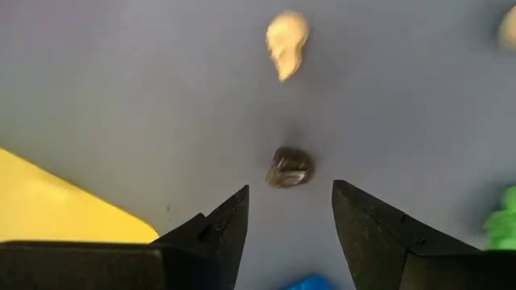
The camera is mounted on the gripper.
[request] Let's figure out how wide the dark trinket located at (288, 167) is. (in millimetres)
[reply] 20 mm.
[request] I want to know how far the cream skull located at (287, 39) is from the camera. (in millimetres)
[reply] 99 mm.
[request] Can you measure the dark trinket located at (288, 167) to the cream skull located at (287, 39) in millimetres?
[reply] 56 mm.
